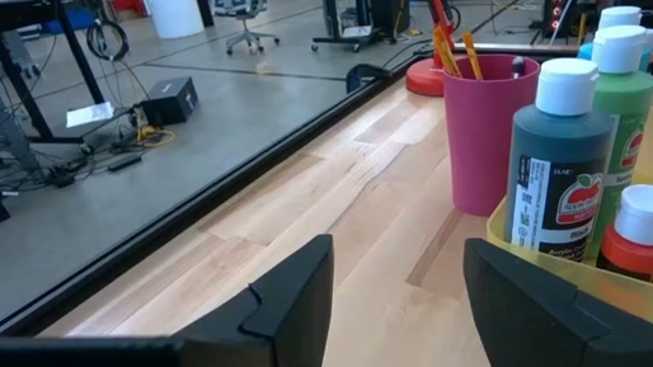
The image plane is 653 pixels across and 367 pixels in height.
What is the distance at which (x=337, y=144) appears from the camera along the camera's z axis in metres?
0.52

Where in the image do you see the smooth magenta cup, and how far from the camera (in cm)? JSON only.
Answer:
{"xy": [488, 130], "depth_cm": 31.5}

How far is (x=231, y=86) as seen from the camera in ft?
10.35

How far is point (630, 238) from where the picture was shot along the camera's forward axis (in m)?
0.20

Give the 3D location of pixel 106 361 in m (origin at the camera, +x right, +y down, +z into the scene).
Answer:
(-0.019, 0.015, 0.037)

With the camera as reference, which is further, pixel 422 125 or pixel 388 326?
pixel 422 125

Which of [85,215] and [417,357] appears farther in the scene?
[85,215]

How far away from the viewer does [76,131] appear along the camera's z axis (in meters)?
2.72

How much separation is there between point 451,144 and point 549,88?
0.15 meters

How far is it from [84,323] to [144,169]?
2099mm

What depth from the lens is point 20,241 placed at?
6.337 ft

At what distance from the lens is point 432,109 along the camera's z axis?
563 millimetres

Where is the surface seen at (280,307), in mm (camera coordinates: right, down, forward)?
(-7, 20, 68)

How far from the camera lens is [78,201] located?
2.14 meters

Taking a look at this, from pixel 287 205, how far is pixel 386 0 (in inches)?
134.40

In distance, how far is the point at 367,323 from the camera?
0.905 ft

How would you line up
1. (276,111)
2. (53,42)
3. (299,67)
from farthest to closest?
(53,42), (299,67), (276,111)

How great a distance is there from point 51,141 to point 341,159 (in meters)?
2.63
